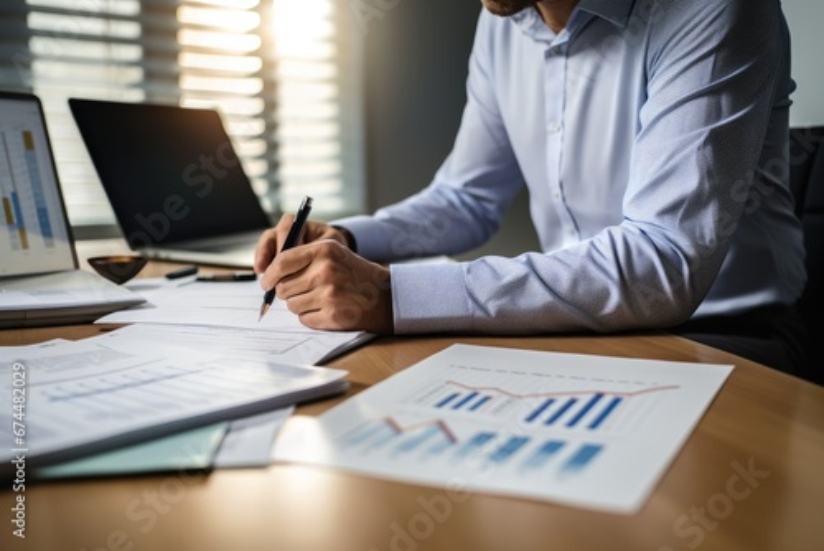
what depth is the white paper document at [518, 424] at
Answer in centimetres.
68.4 cm
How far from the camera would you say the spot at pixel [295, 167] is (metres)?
1.949 m
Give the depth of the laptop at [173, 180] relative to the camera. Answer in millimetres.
1448 mm
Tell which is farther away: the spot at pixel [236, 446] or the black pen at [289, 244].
The black pen at [289, 244]
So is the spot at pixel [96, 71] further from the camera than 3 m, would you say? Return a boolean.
False
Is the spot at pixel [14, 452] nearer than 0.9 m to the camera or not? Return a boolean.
True
